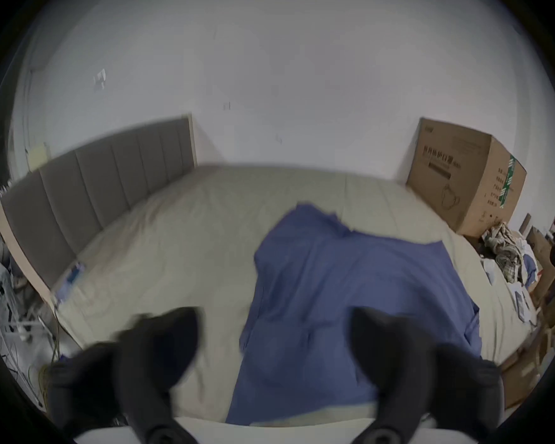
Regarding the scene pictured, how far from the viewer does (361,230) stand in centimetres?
53.7

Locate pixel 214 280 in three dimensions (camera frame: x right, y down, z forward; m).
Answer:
(-0.137, 0.127, 0.360)

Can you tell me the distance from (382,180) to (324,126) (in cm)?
50.3

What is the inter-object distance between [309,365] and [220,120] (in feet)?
4.094

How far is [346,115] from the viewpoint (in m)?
0.900

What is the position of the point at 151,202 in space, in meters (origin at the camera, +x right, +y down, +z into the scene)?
(-0.554, -0.089, 0.660)

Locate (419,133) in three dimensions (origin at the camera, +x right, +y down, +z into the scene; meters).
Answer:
(0.943, -0.596, 0.841)

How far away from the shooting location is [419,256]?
0.432 metres

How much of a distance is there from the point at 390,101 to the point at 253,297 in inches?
48.96

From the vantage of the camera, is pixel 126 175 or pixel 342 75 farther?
pixel 342 75

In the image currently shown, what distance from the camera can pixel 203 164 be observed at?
1158mm

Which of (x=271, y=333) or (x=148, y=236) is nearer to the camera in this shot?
(x=271, y=333)

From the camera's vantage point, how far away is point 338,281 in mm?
366

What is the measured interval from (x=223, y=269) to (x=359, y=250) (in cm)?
35.6

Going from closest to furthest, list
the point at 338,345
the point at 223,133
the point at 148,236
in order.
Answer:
1. the point at 338,345
2. the point at 148,236
3. the point at 223,133

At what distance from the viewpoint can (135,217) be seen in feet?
1.820

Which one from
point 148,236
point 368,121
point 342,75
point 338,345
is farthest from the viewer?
point 368,121

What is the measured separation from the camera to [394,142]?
93.2 centimetres

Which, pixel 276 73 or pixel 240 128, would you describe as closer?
pixel 276 73

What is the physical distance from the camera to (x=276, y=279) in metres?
0.362

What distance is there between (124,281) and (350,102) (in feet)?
4.236

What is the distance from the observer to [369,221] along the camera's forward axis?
58.5 cm

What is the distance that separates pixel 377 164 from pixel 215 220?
1.058 meters
